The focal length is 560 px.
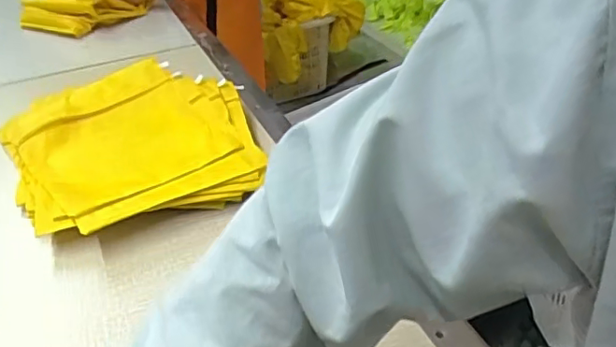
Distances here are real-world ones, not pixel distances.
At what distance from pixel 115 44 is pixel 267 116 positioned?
666 millimetres

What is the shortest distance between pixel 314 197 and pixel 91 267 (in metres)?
0.469

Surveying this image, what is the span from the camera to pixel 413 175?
0.257 meters

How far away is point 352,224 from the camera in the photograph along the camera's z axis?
27.6 cm

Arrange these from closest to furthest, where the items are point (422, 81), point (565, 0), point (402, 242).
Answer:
point (565, 0) < point (422, 81) < point (402, 242)

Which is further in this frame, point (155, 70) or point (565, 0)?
point (155, 70)

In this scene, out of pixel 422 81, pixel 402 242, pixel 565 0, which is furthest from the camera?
pixel 402 242

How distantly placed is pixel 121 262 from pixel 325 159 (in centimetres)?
47.1

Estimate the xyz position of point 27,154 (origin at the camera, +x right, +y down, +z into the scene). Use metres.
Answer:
(-0.401, -0.027, 0.789)

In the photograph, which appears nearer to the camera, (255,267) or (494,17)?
(494,17)

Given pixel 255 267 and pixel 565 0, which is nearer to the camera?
pixel 565 0

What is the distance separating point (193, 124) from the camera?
0.890m

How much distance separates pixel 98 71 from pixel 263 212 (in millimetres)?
1004

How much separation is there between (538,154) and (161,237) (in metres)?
0.600

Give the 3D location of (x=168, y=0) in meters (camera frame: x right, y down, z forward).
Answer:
(-0.374, -0.464, 1.498)

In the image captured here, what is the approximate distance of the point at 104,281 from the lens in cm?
66.2

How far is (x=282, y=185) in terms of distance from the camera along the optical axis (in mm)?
317

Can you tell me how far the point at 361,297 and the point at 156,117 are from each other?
0.665 m

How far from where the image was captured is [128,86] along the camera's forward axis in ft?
3.060

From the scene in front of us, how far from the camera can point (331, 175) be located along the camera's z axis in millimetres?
296

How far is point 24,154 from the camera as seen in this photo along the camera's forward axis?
0.795 m

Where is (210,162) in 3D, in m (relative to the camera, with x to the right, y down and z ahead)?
(-0.138, -0.016, 0.798)

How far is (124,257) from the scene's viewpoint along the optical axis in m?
0.697
